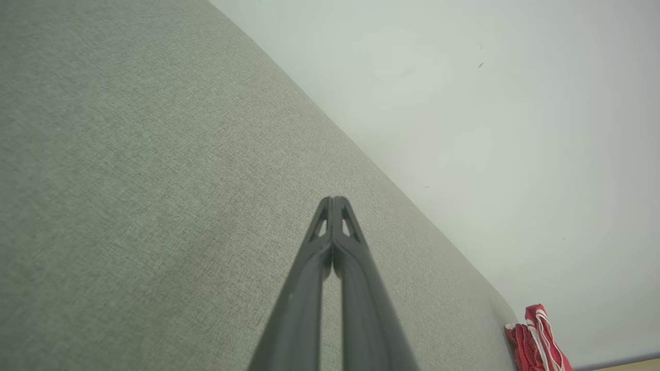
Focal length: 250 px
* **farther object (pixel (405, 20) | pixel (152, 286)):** pixel (405, 20)
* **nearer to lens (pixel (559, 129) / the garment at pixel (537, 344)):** the garment at pixel (537, 344)
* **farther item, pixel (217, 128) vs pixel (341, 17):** pixel (341, 17)
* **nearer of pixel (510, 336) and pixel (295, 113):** pixel (295, 113)
